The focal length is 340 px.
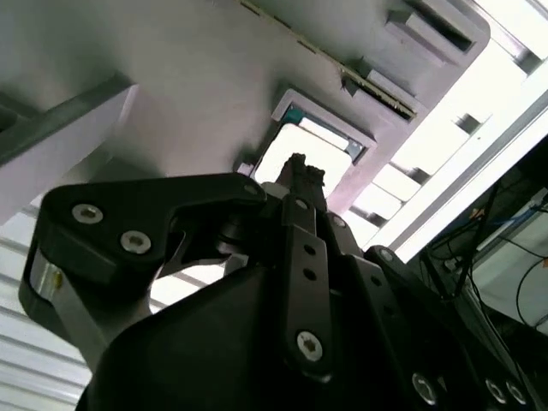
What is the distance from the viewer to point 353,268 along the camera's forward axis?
9.7cm

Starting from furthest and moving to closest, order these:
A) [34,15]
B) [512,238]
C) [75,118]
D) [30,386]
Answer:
1. [512,238]
2. [30,386]
3. [34,15]
4. [75,118]

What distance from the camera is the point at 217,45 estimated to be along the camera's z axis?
16.9cm

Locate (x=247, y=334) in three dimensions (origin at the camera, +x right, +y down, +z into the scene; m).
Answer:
(-0.005, 0.026, 0.069)

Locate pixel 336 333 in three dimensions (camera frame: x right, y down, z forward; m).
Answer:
(0.015, 0.030, 0.078)

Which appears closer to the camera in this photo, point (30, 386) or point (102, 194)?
point (102, 194)

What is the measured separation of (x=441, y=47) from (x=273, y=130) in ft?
0.29

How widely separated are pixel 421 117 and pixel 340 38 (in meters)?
0.06

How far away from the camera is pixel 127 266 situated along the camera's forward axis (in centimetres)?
6.8

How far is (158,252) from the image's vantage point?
0.243 ft

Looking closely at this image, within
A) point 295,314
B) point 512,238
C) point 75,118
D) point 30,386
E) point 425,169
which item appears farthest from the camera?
point 512,238

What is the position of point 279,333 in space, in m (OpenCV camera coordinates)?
(0.001, 0.024, 0.064)

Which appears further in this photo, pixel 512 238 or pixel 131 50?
pixel 512 238

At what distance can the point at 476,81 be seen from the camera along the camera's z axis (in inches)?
7.12

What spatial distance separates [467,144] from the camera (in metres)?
0.20

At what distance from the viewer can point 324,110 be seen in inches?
6.85

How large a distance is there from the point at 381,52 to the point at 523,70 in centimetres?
8.0

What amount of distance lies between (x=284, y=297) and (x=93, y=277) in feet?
0.13

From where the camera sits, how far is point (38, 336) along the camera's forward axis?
306 millimetres

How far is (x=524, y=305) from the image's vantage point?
1.27 m

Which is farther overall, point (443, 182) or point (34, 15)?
point (443, 182)

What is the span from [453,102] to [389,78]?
4.3cm

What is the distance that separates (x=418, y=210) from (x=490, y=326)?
39.23 inches
